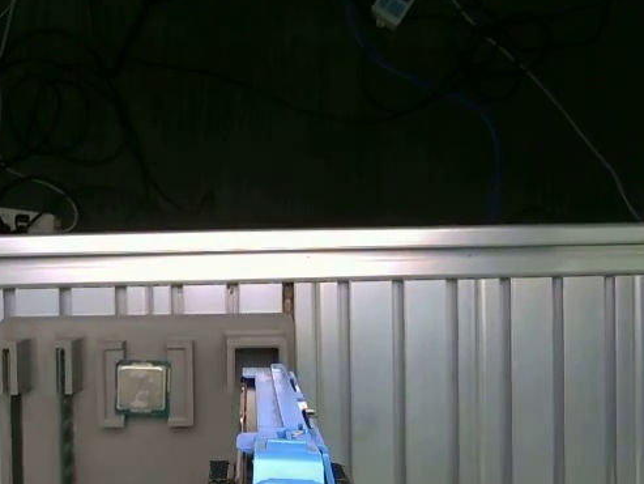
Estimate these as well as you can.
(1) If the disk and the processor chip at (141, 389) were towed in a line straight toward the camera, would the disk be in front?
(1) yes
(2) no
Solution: 1
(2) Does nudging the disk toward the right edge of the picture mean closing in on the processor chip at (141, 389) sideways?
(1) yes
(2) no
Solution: 2
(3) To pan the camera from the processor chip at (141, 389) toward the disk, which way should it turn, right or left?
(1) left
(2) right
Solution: 2
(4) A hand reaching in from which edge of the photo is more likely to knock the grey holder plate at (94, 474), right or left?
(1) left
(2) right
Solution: 1
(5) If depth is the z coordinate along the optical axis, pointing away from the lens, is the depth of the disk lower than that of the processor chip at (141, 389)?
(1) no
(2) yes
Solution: 2
